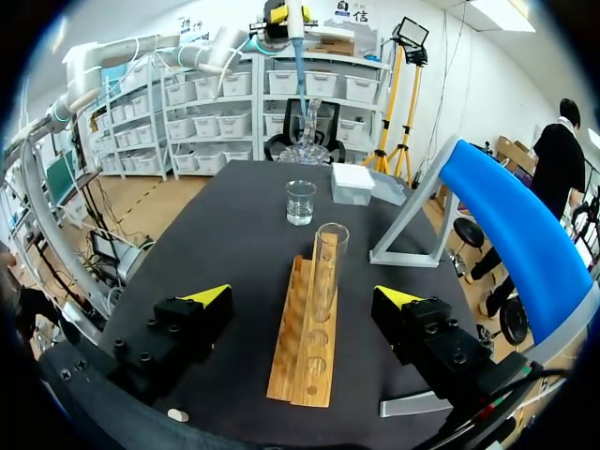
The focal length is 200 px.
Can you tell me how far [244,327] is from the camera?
0.253 metres

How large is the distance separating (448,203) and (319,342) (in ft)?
0.967

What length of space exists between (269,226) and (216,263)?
147 millimetres

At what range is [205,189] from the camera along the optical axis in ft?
1.800

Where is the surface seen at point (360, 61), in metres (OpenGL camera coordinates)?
(0.477, 1.325, -1.218)

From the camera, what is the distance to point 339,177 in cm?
50.7

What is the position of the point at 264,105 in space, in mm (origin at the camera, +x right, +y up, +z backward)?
(-375, 1101, -1664)

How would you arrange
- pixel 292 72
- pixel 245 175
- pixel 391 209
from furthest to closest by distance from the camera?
1. pixel 292 72
2. pixel 245 175
3. pixel 391 209

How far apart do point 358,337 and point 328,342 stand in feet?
0.354

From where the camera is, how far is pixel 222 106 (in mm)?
1969

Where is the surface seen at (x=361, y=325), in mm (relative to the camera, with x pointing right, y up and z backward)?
(89, -164, -265)

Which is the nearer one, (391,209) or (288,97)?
(391,209)

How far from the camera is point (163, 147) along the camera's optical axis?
2010 millimetres

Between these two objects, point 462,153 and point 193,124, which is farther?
point 193,124

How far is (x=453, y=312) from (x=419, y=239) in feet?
0.673

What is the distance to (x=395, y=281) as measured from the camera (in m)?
0.330

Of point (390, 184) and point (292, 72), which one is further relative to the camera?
point (292, 72)

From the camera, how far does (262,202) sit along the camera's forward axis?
1.665 feet

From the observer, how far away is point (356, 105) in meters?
1.486

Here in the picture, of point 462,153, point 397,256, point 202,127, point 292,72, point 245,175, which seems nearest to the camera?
point 462,153

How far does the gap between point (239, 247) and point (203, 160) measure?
1917mm

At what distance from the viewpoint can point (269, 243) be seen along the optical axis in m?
0.397

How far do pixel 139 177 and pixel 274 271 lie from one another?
3208 millimetres
